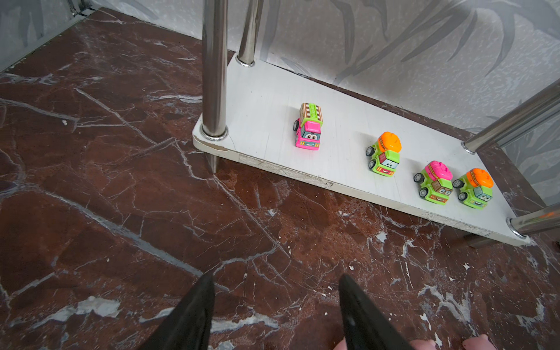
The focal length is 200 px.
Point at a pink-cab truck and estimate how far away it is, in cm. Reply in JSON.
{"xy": [308, 124], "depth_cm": 23.4}
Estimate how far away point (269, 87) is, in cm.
30.2
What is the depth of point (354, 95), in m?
0.510
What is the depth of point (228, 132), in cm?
22.9
